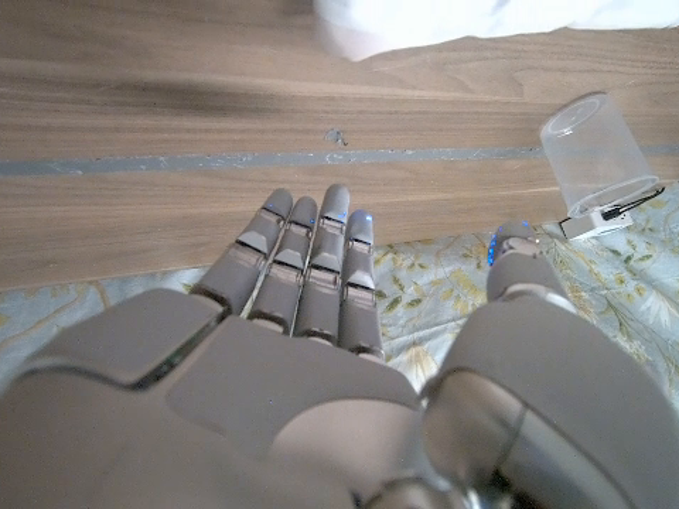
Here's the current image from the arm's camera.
Input: How far is the surface at (239, 139) to the surface at (418, 209)?
(A) 27 inches
(B) 8 inches
(C) 12 inches
(D) 18 inches
Output: C
Input: Give me the direct distance from the surface at (580, 62) to the surface at (637, 62).
(A) 5 inches
(B) 3 inches
(C) 8 inches
Output: B
Input: What depth does the camera see the surface at (418, 209) at?
(A) 19 inches
(B) 31 inches
(C) 51 inches
(D) 11 inches
Output: A
Input: Let me know the depth of the surface at (637, 62).
(A) 11 inches
(B) 5 inches
Output: A
